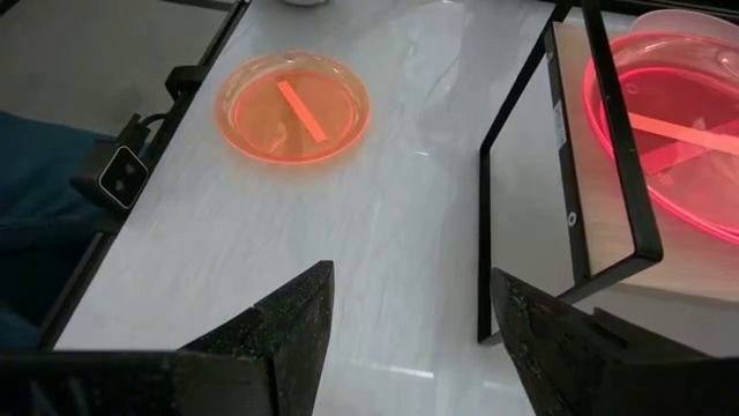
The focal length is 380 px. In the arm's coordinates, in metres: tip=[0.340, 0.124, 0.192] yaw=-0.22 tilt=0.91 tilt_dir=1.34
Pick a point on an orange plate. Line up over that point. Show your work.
Orange plate: at (293, 106)
Spot straight below the gripper: (380, 374)
Offset right in the picture ≈ -0.088 m
Offset up in the picture ≈ 0.255 m
Picture right, in the arm's axes = (cos(yaw), sin(yaw)) = (cos(-0.22), sin(-0.22)) = (0.976, -0.218)
Picture up, in the arm's axes = (-sin(yaw), cos(yaw)) = (0.218, 0.976)
Move = offset right × picture right + offset up × picture up = -0.088 × (0.976, -0.218) + 0.255 × (0.218, 0.976) = (-0.030, 0.268) m
Goal = tip + move = (0.340, 0.124) + (-0.030, 0.268) = (0.310, 0.392) m
Length of the move = √((-0.030)² + 0.268²) = 0.270 m
Lined up to begin with (within 0.02 m)? 0.270 ≥ 0.02, so no
